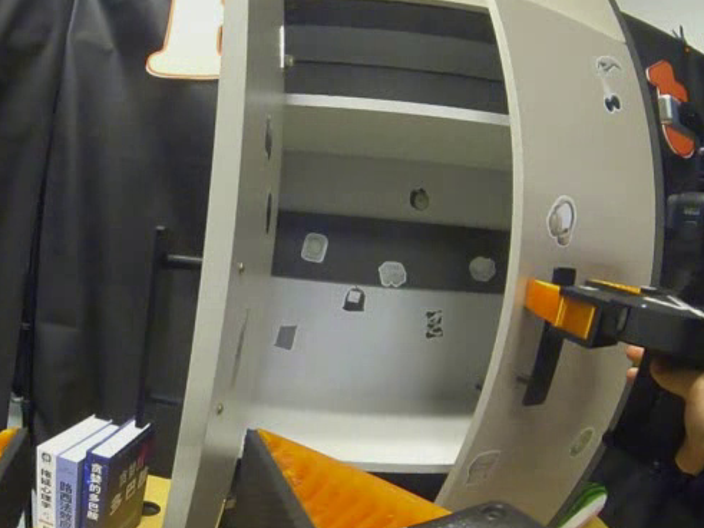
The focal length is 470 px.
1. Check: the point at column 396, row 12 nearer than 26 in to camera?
yes
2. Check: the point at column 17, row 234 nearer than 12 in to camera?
no
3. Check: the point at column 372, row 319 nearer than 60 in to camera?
yes
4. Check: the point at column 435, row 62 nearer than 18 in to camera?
no
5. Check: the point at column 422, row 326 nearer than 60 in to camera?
yes
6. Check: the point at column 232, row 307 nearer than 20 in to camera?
yes
